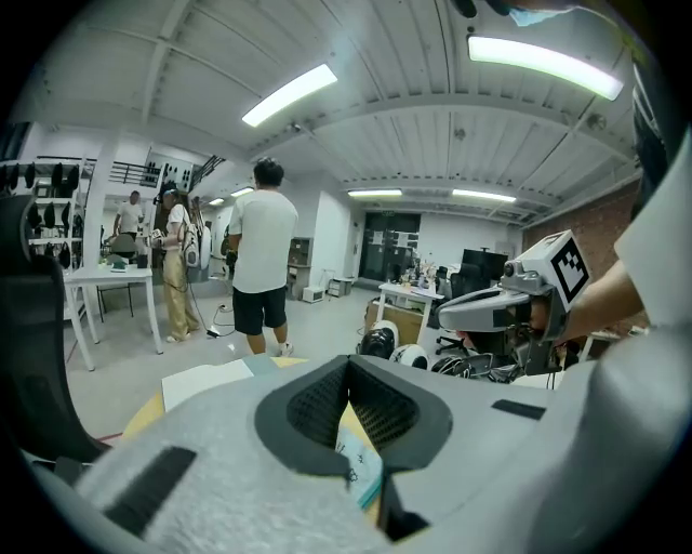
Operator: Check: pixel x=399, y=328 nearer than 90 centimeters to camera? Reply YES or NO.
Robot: NO
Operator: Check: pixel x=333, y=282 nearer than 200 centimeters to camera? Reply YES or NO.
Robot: NO
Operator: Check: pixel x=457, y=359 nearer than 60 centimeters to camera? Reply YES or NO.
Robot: NO
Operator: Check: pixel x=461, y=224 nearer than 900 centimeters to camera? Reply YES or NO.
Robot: YES
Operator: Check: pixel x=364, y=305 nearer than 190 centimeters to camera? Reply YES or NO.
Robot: NO
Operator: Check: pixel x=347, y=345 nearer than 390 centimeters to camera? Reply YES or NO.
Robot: YES
